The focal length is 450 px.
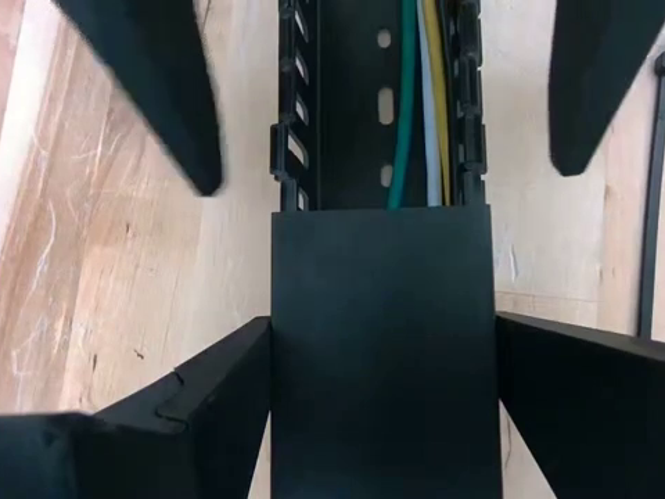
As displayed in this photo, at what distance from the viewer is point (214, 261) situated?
0.159m

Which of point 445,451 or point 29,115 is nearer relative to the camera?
point 445,451

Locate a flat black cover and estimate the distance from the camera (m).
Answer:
(381, 345), 0.098 m

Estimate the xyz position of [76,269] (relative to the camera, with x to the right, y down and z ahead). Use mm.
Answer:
(-94, 7, 165)

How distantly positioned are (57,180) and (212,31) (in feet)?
0.268

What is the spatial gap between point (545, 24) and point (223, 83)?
0.379 ft

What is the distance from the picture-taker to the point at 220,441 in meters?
0.067

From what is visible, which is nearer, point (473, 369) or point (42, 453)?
point (42, 453)

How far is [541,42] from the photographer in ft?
0.503

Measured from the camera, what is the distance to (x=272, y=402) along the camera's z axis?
0.325 feet

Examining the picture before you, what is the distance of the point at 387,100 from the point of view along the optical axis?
156 millimetres

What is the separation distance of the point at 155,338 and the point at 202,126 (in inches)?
3.46

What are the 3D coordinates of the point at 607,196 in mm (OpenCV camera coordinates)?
(89, -17, 144)

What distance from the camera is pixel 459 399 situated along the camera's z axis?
0.095 m

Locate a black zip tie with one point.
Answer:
[654,194]

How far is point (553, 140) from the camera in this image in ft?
0.308

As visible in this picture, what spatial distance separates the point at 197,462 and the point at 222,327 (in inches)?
3.90

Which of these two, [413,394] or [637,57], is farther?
[413,394]

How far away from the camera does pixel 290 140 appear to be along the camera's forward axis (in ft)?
0.391
